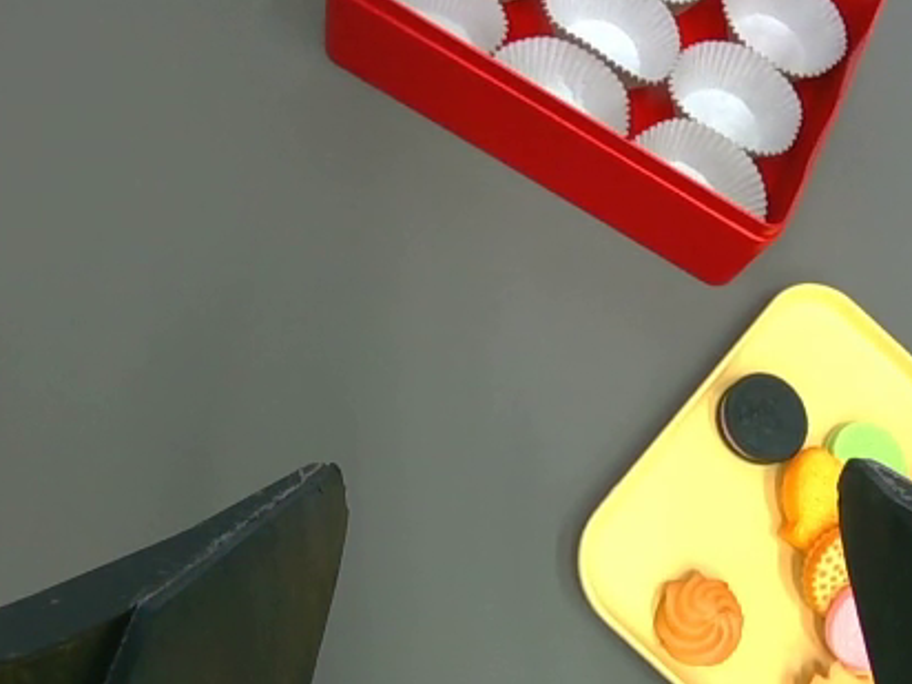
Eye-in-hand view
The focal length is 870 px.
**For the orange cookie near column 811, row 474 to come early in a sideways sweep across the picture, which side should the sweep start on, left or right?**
right

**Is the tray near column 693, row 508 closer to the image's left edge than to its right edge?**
no

